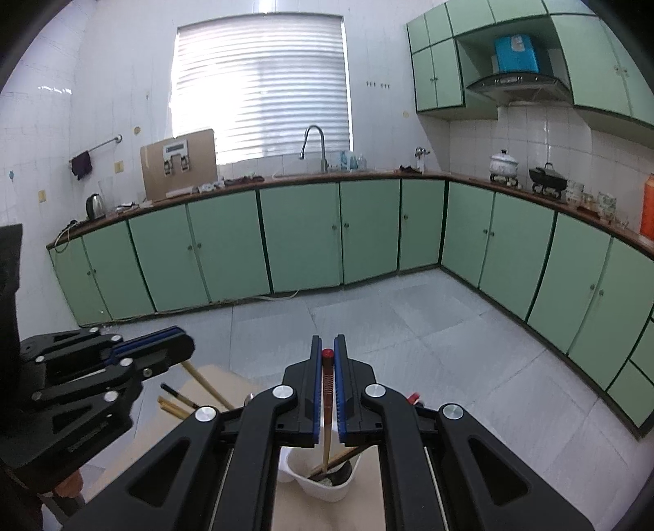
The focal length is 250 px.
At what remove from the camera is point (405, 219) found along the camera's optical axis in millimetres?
1692

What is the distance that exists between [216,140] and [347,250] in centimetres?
130.3

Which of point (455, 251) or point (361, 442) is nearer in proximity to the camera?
point (361, 442)

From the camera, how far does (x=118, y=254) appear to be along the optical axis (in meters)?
1.202

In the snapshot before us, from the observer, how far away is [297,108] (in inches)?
64.22

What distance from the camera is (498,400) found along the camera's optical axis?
31.92 inches

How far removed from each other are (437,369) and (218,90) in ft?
7.607

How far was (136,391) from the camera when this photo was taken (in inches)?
3.28

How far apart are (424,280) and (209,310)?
61.77 inches

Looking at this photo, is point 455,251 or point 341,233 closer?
point 341,233

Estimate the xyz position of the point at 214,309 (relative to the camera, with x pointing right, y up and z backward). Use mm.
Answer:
(-767, -208, -1588)

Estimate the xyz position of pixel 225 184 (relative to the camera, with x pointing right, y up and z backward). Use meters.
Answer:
(-0.623, 0.574, -1.367)

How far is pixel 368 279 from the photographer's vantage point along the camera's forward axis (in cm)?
187.8

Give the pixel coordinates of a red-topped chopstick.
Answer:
(327, 392)

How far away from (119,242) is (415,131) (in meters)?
2.536

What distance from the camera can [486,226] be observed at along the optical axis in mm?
1382

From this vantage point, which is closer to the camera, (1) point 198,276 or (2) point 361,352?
(2) point 361,352

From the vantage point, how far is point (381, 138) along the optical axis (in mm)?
1900
